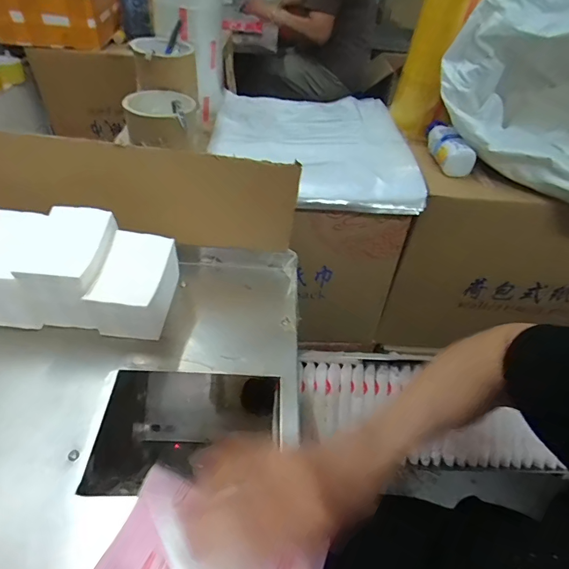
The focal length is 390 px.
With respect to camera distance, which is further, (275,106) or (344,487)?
(275,106)

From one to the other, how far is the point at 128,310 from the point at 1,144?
23.9 centimetres

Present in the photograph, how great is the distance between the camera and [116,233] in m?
0.448

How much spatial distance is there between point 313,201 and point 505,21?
32.7 centimetres

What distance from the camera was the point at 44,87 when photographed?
106.4cm

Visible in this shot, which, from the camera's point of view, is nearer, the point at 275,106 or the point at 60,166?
the point at 60,166

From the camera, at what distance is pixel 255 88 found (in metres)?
1.757

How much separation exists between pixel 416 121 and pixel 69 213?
62.1 cm

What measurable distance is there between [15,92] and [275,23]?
3.222ft

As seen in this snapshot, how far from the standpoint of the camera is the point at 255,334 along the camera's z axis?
1.541ft

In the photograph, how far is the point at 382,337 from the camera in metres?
0.843

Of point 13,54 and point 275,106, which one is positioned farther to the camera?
point 13,54

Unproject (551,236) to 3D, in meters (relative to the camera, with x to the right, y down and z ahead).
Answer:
(0.430, -0.077, 0.634)

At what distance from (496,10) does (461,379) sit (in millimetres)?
462

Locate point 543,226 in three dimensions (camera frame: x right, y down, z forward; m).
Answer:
(0.409, -0.092, 0.620)

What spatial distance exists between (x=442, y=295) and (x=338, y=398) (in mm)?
382

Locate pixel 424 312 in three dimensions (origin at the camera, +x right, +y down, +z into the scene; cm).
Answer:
(28.1, 5.5, 78.6)

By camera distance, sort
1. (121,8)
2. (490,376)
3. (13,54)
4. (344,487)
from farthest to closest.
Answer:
1. (121,8)
2. (13,54)
3. (490,376)
4. (344,487)

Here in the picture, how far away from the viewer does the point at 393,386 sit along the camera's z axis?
484mm

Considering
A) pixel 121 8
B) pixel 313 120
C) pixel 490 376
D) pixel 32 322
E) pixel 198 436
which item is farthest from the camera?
pixel 121 8

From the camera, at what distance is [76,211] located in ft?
1.456

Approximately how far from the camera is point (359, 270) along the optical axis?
2.348ft

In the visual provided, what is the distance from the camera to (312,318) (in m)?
0.802
